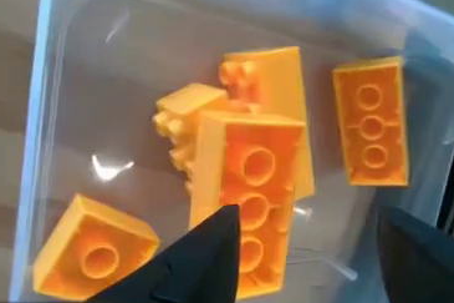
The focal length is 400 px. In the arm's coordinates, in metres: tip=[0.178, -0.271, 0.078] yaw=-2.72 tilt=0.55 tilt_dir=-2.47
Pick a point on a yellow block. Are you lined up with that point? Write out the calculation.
Yellow block: pixel (248, 142)
Going straight down, the gripper lands at: (260, 190)
Gap right in the image ~ -0.004 m
Gap up in the image ~ 0.017 m
Image right, in the arm's axes = (cos(yaw), sin(yaw)) = (cos(-2.72), sin(-2.72)) = (-0.912, -0.409)
Image up, in the arm's axes = (-sin(yaw), cos(yaw)) = (0.409, -0.912)
Move = gap right * image right + gap up * image up = -0.004 * (-0.912, -0.409) + 0.017 * (0.409, -0.912) = (0.011, -0.014) m
Target = tip + move = (0.178, -0.271) + (0.011, -0.014) = (0.189, -0.285) m
Length of the move = sqrt(0.011**2 + (-0.014)**2) = 0.018 m
Lined up (within 0.02 m)? 0.018 < 0.02, so yes
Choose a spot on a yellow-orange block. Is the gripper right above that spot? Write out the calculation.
Yellow-orange block: pixel (367, 80)
Going straight down, the gripper lands at: (260, 190)
Gap right in the image ~ 0.084 m
Gap up in the image ~ 0.033 m
Image right, in the arm's axes = (cos(yaw), sin(yaw)) = (cos(-2.72), sin(-2.72)) = (-0.912, -0.409)
Image up, in the arm's axes = (-sin(yaw), cos(yaw)) = (0.409, -0.912)
Move = gap right * image right + gap up * image up = 0.084 * (-0.912, -0.409) + 0.033 * (0.409, -0.912) = (-0.063, -0.064) m
Target = tip + move = (0.178, -0.271) + (-0.063, -0.064) = (0.115, -0.335) m
Length of the move = sqrt((-0.063)**2 + (-0.064)**2) = 0.090 m
Lined up (within 0.02 m)? 0.090 >= 0.02, so no
